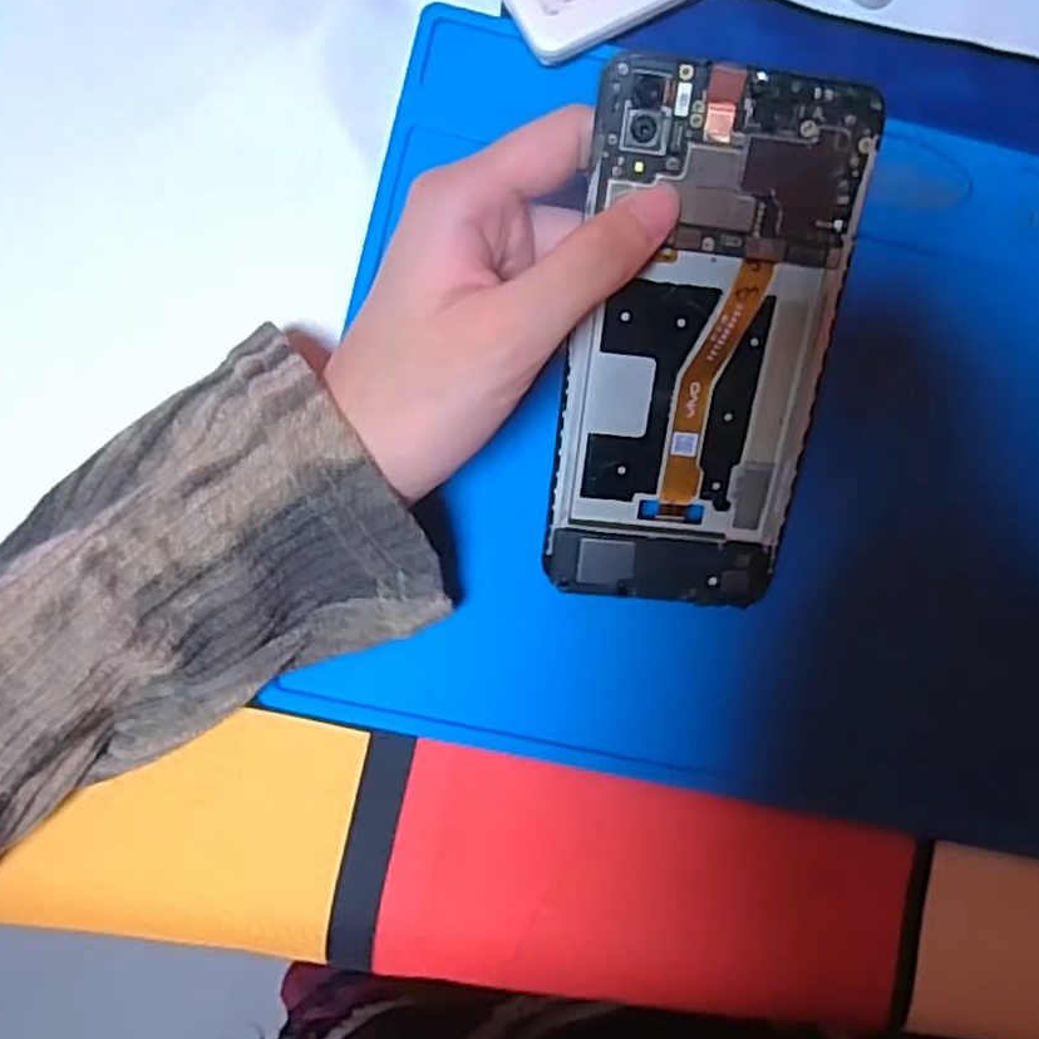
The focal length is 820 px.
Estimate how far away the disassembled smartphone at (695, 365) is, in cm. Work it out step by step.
Opposite edges: (744, 68), (681, 603)
Real size parallel to the image plane ≈ 14.9 cm
Size in the image = √((744 - 681)² + (603 - 68)²) = 539 px
Distance = focal length × real size / size in the image = 820 × 14.9 / 539 = 22.7 cm
